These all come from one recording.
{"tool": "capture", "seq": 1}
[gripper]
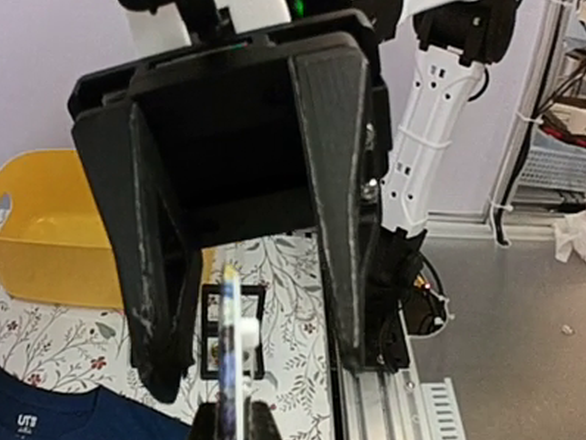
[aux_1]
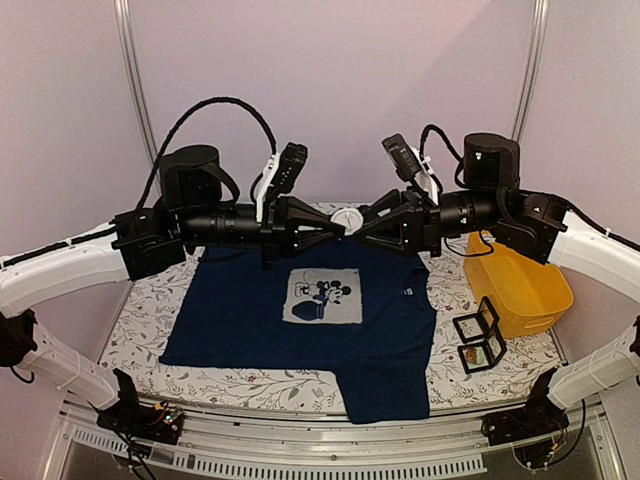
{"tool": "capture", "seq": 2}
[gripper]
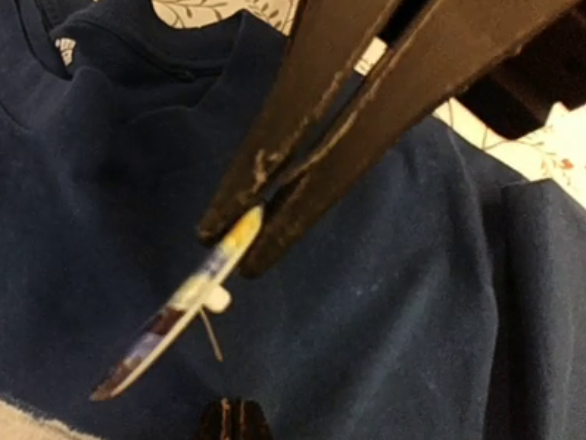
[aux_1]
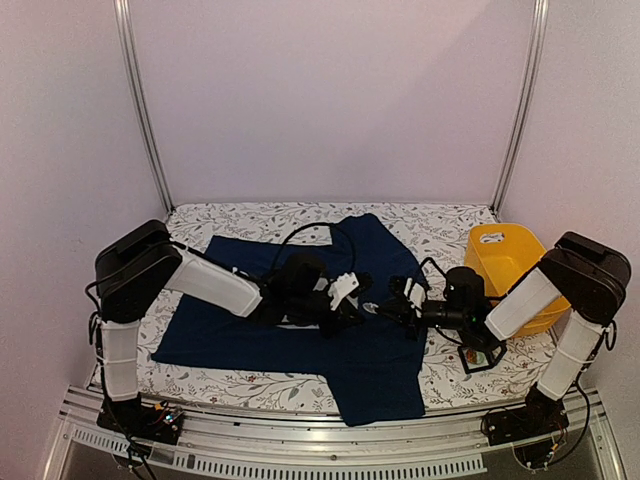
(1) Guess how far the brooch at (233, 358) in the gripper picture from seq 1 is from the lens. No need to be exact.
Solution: 3 inches.
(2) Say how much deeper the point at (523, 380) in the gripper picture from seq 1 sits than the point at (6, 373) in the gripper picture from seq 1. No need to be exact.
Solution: 3 inches.
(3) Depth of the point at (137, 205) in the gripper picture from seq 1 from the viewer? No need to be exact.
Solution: 5 inches.
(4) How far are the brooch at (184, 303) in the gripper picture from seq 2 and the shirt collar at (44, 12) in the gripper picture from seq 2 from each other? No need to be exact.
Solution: 7 inches.
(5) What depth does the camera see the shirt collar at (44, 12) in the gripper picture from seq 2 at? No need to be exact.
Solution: 7 inches.
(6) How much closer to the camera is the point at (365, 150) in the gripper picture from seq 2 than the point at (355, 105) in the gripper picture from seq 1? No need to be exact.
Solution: 2 inches.
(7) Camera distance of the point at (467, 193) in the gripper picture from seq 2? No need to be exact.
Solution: 7 inches.
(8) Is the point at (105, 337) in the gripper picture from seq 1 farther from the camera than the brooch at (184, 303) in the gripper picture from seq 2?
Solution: Yes.
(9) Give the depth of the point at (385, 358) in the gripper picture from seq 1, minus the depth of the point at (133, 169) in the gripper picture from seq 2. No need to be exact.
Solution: 16 inches.
